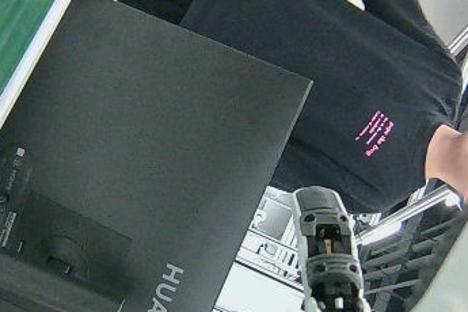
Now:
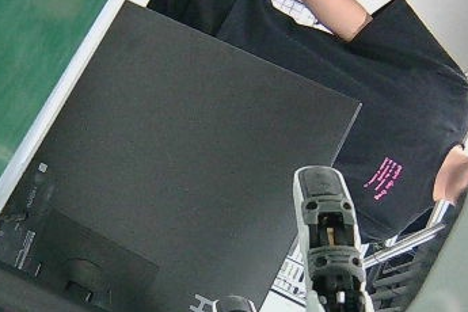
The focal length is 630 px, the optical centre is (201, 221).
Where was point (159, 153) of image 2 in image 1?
[129, 134]
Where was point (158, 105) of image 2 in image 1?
[126, 89]
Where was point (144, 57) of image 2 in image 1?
[111, 45]
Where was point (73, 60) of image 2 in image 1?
[32, 45]
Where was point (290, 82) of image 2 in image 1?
[247, 63]
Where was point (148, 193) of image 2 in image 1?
[120, 172]
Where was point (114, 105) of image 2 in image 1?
[85, 90]
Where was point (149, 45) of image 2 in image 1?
[116, 33]
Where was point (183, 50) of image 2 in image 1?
[147, 37]
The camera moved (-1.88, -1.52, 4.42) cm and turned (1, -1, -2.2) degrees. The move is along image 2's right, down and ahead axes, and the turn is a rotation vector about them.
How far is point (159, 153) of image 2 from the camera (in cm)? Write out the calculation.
Same point in image 1: (129, 134)
Lens distortion: small
Without the rotation = (129, 134) rotated by (-1, 1, 2.2) degrees = (143, 143)
Parallax in x = 143 - 159 = -16 px
Pixels from centre = 143 - 201 = -58 px
Depth = (focal length × move right - pixels from centre × move ahead) / parallax = (630 × (-1.88) - (-58) × 4.42) / (-16) = (-1184.4 - (-256.36)) / (-16) = -928.04 / (-16) = 58.0 cm
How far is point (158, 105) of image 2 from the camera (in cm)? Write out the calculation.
Same point in image 1: (126, 89)
Lens distortion: small
Without the rotation = (126, 89) rotated by (-1, 1, 2.2) degrees = (142, 98)
Parallax in x = 142 - 158 = -16 px
Pixels from centre = 142 - 201 = -59 px
Depth = (focal length × move right - pixels from centre × move ahead) / parallax = (630 × (-1.88) - (-59) × 4.42) / (-16) = (-1184.4 - (-260.78)) / (-16) = -923.62 / (-16) = 57.7 cm
